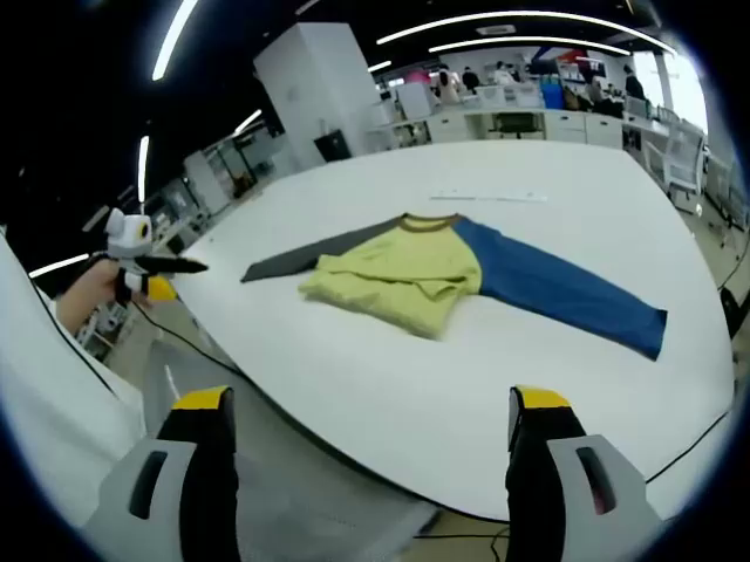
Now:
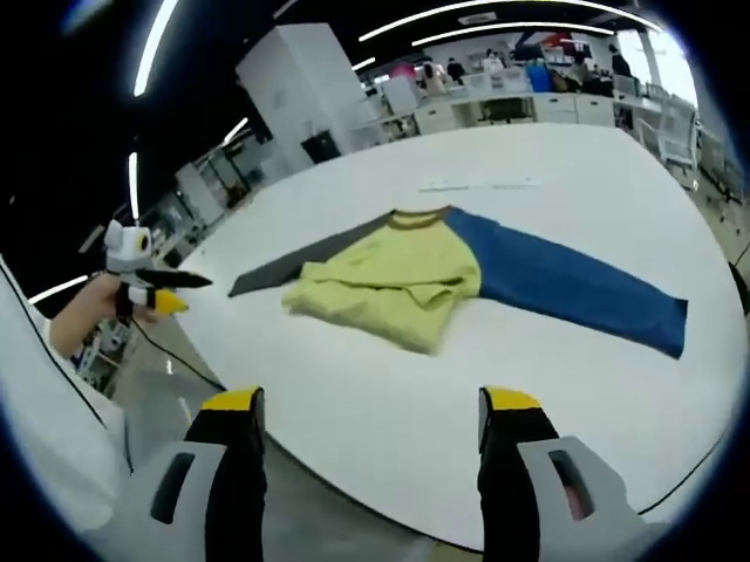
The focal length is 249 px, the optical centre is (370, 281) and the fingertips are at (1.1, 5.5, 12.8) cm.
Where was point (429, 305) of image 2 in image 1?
[436, 297]
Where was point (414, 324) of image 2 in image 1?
[421, 313]
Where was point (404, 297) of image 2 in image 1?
[414, 291]
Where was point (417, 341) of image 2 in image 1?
[423, 327]
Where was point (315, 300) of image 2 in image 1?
[331, 289]
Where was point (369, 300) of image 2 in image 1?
[381, 292]
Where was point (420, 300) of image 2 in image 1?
[428, 293]
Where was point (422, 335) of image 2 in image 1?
[428, 322]
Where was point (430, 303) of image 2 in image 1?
[438, 295]
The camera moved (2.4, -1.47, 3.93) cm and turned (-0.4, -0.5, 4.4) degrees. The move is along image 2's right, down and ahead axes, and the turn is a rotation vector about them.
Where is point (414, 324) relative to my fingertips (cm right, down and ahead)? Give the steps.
Match in image 1: (421, 313)
Lens distortion: small
Corrected for the turn = (421, 313) rotated by (0.4, 0.5, -4.4) degrees = (425, 307)
Shift in y = 307 - 324 = -17 px
Pixels from centre = 307 - 281 = 26 px
Depth = (focal length * move down - pixels from centre * move ahead) / shift = (249 * (-1.47) - 26 * 3.93) / (-17) = (-366.03 - 102.18) / (-17) = -468.21 / (-17) = 27.5 cm
Right of the camera ≈ 4.9 cm
Down from the camera ≈ 4.9 cm
Offset = (right, down, depth) - fingertips = (4.9, 4.9, 27.5) - (1.1, 5.5, 12.8) = (3.8, -0.6, 14.7) cm
Would the fingertips close on that exact spot? no
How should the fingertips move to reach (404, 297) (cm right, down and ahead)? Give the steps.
Match in image 1: (414, 291)
Lens distortion: small
Corrected for the turn = (414, 291) rotated by (0.4, 0.5, -4.4) degrees = (417, 286)
Shift in x = 417 - 404 = 13 px
Pixels from centre = 417 - 370 = 47 px
Depth = (focal length * move right - pixels from centre * move ahead) / shift = (249 * 2.4 - 47 * 3.93) / 13 = (597.6 - 184.71) / 13 = 412.89 / 13 = 31.8 cm
Right of the camera = (x - centre x) * depth / focal length = (404 - 370) * 31.8 / 249 = 4.3 cm
Down from the camera = (y - centre y) * depth / focal length = (297 - 281) * 31.8 / 249 = 2.0 cm
Offset = (right, down, depth) - fingertips = (4.3, 2.0, 31.8) - (1.1, 5.5, 12.8) = (3.2, -3.5, 19.0) cm
Would the fingertips close on that exact spot? no
